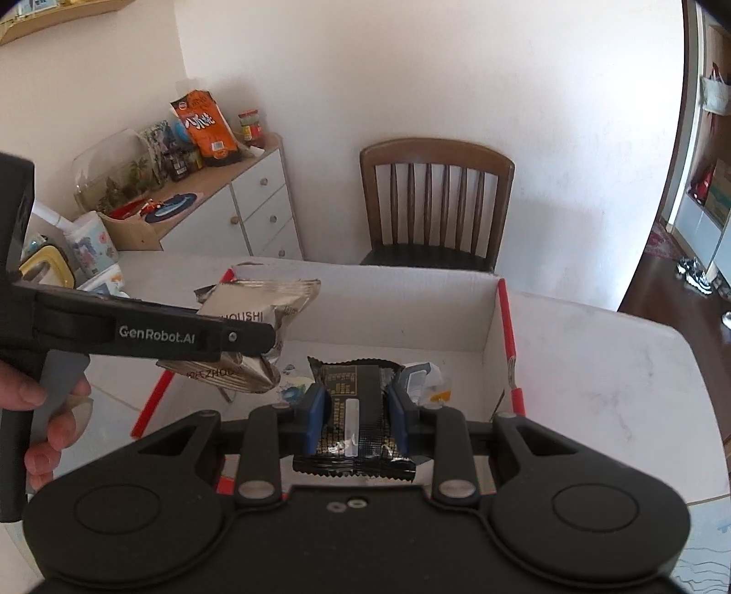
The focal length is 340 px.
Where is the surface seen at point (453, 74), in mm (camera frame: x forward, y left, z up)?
(740, -260, 651)

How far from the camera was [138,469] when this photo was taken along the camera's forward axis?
0.176 ft

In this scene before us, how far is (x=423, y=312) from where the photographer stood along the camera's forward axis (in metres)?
0.340

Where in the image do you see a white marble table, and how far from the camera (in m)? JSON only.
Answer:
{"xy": [594, 366], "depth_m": 0.331}

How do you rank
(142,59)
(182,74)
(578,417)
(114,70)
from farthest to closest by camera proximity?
(182,74) > (142,59) > (114,70) > (578,417)

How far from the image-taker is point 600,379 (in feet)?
1.041

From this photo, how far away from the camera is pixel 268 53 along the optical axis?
2.645 feet

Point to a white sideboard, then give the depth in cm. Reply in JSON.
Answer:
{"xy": [247, 215], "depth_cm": 92.9}

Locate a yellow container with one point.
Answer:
(46, 270)

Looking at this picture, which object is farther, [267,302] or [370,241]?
[370,241]

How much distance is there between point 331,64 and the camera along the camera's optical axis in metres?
0.805

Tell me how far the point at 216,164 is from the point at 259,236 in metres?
0.269

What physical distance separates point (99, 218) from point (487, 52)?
1.037 m

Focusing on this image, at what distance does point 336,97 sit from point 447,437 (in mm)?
1051

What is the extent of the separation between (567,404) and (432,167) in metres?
0.840

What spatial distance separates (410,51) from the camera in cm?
72.4

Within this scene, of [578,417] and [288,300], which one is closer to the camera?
[288,300]

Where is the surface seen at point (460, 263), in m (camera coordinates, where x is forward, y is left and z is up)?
(1.025, -0.320, 0.152)

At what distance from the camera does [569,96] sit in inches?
26.06

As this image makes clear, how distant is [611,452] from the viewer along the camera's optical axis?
25.3cm
